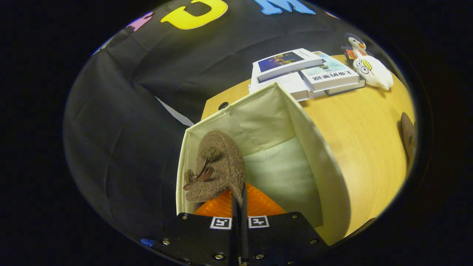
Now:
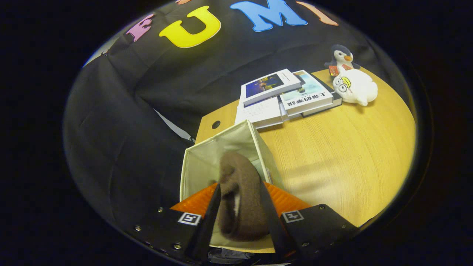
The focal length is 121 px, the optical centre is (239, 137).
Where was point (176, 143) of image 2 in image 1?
[178, 131]
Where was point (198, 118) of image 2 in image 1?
[202, 102]
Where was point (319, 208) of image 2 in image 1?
on the gripper
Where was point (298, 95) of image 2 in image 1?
[322, 71]
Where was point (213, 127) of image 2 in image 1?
[219, 108]
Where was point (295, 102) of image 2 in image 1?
[321, 77]
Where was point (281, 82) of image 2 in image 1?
[301, 58]
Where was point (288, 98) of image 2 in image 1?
[311, 73]
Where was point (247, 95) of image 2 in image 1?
[262, 70]
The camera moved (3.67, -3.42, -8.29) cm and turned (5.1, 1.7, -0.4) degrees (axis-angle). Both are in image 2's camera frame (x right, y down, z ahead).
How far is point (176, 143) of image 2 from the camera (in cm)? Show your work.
In image 1: (178, 131)
Lens distortion: too large to triangulate
Depth by eye ≈ 86.5 cm
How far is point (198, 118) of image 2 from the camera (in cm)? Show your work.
In image 1: (202, 102)
Lens distortion: too large to triangulate
Depth by eye ≈ 85.2 cm
